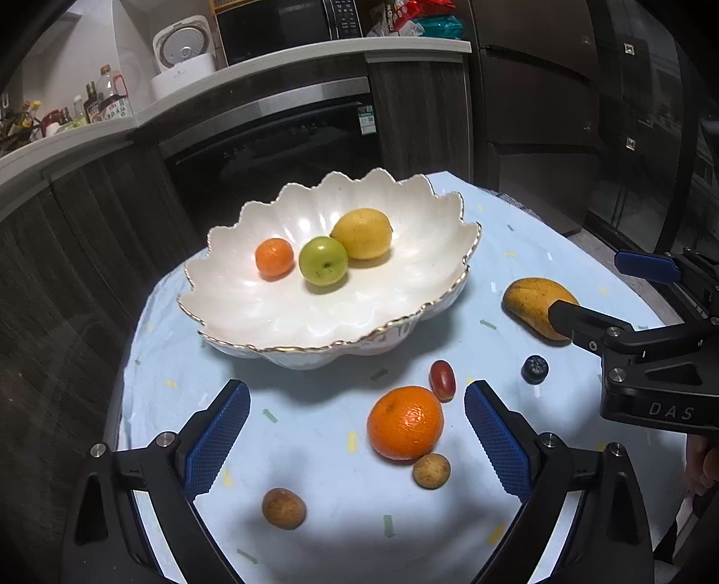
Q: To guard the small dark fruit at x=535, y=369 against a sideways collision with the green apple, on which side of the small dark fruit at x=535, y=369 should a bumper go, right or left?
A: left
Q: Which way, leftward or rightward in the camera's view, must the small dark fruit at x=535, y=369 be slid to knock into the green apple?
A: leftward
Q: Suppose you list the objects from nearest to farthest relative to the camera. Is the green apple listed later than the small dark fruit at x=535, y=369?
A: yes
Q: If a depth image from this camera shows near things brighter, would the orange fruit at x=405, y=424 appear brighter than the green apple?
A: yes
